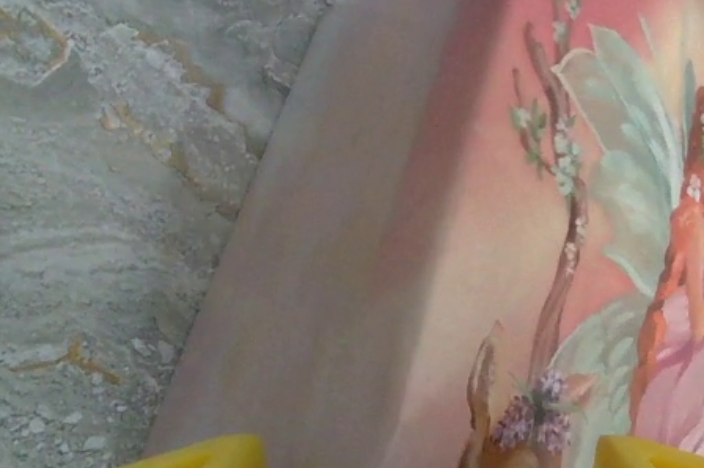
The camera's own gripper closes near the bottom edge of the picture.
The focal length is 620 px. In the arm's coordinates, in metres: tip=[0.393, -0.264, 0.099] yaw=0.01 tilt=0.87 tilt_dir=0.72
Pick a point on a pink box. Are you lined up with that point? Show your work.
Pink box: at (429, 253)
Spot straight below the gripper: (422, 465)
Error right in the image ≈ -0.003 m
Error up in the image ≈ 0.032 m
Image right, in the arm's axes = (cos(yaw), sin(yaw)) = (cos(0.01), sin(0.01)) = (1.000, 0.010)
Image up, in the arm's axes = (-sin(yaw), cos(yaw)) = (-0.010, 1.000)
Move = error right · image right + error up · image up = -0.003 · (1.000, 0.010) + 0.032 · (-0.010, 1.000) = (-0.003, 0.032) m
Goal = tip + move = (0.393, -0.264) + (-0.003, 0.032) = (0.390, -0.232) m
Distance to move = √((-0.003)² + 0.032²) = 0.032 m
Lined up (within 0.02 m)? 0.032 ≥ 0.02, so no
